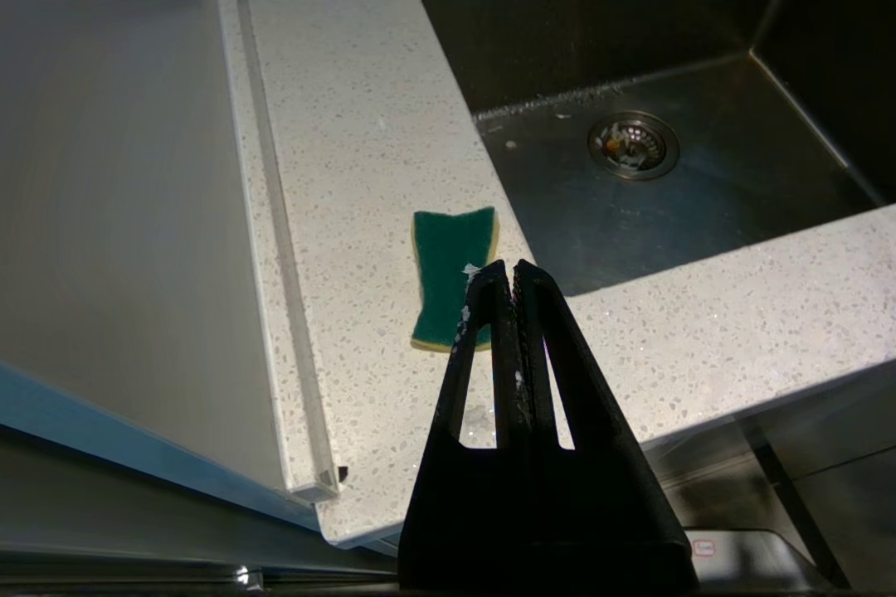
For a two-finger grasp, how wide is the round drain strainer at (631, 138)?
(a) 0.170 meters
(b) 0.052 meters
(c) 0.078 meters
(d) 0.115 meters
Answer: (d)
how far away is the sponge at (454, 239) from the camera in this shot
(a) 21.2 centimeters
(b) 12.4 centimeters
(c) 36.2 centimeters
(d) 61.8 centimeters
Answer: (c)
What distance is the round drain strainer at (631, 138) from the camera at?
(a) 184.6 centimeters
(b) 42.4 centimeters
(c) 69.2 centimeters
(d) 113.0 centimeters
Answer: (c)
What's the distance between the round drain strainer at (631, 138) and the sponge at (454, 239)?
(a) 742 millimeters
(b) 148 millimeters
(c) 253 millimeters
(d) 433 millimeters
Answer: (d)
